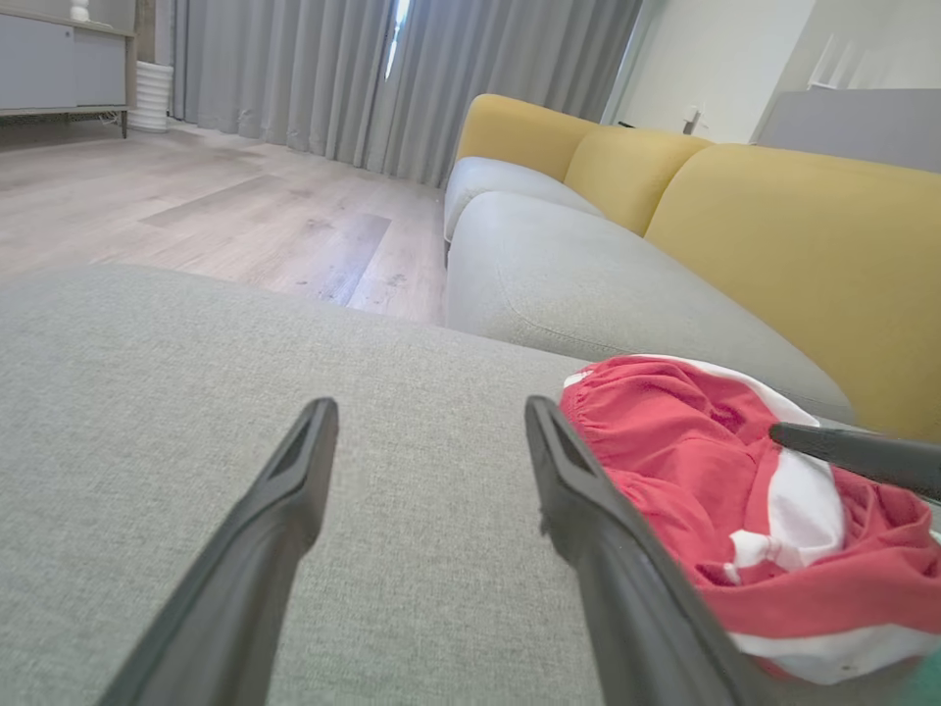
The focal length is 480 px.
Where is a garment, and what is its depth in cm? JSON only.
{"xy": [817, 565], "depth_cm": 16.2}
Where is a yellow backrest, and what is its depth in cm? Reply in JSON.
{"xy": [886, 261], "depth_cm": 72.9}
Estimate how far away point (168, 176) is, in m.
2.004
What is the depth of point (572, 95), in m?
3.211
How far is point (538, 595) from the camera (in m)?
0.197
